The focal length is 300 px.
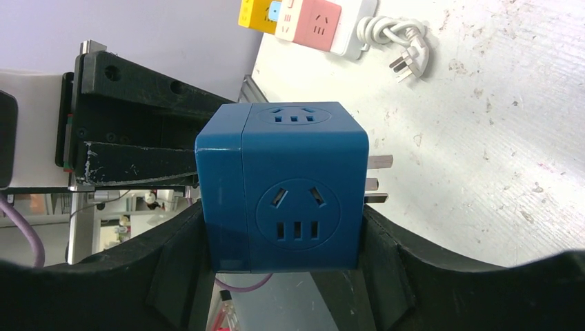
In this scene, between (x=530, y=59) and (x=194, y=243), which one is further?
(x=530, y=59)

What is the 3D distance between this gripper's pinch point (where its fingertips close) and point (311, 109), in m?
0.047

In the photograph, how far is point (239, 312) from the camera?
75.6 centimetres

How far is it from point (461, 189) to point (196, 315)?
0.875 feet

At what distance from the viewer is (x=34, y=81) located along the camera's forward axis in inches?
5.57

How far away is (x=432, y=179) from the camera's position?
30.8 centimetres

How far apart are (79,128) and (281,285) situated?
50.2 cm

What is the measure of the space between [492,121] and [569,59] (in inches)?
2.52

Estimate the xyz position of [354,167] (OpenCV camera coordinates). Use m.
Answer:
(0.022, 0.001, 0.103)

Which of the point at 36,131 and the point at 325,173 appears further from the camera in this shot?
the point at 36,131

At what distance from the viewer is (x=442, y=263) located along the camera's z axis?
67mm

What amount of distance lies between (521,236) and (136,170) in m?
0.286

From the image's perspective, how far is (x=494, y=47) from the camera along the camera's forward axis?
259 mm

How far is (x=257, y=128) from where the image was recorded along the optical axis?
0.354ft

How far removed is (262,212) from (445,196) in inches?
9.87

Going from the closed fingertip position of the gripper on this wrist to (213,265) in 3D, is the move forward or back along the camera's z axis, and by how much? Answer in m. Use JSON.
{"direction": "back", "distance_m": 0.033}

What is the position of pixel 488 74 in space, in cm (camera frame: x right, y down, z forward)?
(17.6, -8.0, 26.3)

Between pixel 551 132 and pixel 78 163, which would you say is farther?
pixel 551 132

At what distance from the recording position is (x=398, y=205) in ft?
1.135

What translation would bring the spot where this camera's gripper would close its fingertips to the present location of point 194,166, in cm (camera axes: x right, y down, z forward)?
(-5.3, -1.7, 2.5)

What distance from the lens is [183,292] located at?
92mm

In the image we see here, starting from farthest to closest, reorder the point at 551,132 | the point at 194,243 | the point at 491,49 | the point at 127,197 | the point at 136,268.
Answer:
the point at 127,197, the point at 491,49, the point at 551,132, the point at 194,243, the point at 136,268

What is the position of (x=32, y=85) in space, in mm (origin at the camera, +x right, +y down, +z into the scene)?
(-123, -38, 141)

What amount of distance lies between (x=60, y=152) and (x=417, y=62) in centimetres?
30.8

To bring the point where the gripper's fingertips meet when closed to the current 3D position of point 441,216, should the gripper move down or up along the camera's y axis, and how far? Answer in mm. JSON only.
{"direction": "down", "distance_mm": 34}

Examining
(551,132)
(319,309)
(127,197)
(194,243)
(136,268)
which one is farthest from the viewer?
(127,197)

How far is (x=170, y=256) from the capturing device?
8.1cm
